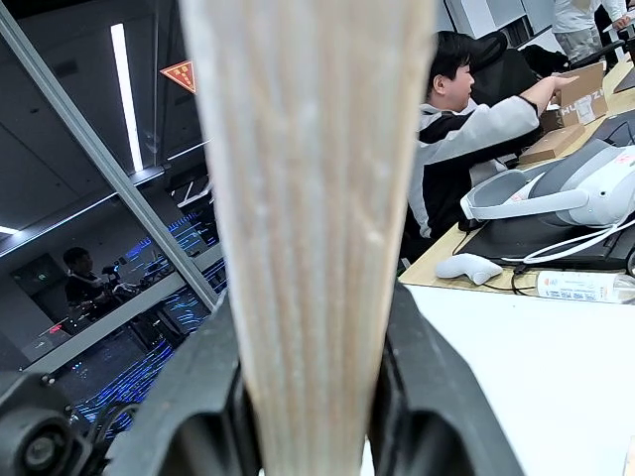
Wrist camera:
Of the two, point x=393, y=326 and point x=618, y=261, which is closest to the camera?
point x=393, y=326
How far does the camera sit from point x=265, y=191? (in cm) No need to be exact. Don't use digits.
five centimetres
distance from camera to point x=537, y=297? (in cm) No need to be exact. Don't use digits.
forty-three centimetres
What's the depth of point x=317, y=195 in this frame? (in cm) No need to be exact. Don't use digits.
five centimetres
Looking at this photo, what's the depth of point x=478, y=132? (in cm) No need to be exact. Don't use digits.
eighty-six centimetres
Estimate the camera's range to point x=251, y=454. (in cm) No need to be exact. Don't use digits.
seven centimetres
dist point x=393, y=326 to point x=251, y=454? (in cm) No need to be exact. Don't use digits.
four centimetres
